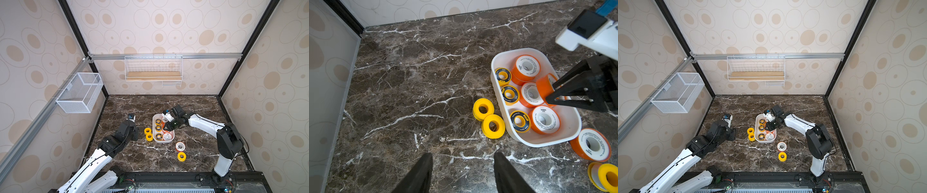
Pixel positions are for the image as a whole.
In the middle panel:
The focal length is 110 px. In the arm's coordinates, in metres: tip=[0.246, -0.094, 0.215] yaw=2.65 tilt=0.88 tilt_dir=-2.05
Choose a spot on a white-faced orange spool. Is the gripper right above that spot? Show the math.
White-faced orange spool: pixel (543, 86)
Spot straight below the gripper: (464, 150)
Offset right in the picture ~ 0.176 m
Offset up in the picture ~ 0.119 m
Picture right, in the arm's axes = (cos(yaw), sin(yaw)) = (cos(2.65), sin(2.65)) = (-0.882, 0.472)
Picture up, in the arm's axes = (-sin(yaw), cos(yaw)) = (-0.472, -0.882)
Move = offset right * picture right + offset up * picture up = 0.176 * (-0.882, 0.472) + 0.119 * (-0.472, -0.882) = (-0.211, -0.022) m
Goal = tip + move = (0.246, -0.094) + (-0.211, -0.022) = (0.035, -0.116) m
Length of the move = sqrt((-0.211)**2 + (-0.022)**2) = 0.212 m
Lined up (within 0.02 m)? 0.212 >= 0.02, so no
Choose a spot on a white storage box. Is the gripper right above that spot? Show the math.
White storage box: pixel (492, 67)
Spot straight below the gripper: (464, 150)
Offset right in the picture ~ 0.083 m
Offset up in the picture ~ 0.199 m
Picture right, in the arm's axes = (cos(yaw), sin(yaw)) = (cos(2.65), sin(2.65)) = (-0.882, 0.472)
Picture up, in the arm's axes = (-sin(yaw), cos(yaw)) = (-0.472, -0.882)
Move = offset right * picture right + offset up * picture up = 0.083 * (-0.882, 0.472) + 0.199 * (-0.472, -0.882) = (-0.167, -0.136) m
Goal = tip + move = (0.246, -0.094) + (-0.167, -0.136) = (0.079, -0.230) m
Length of the move = sqrt((-0.167)**2 + (-0.136)**2) = 0.215 m
Lined up (within 0.02 m)? 0.215 >= 0.02, so no
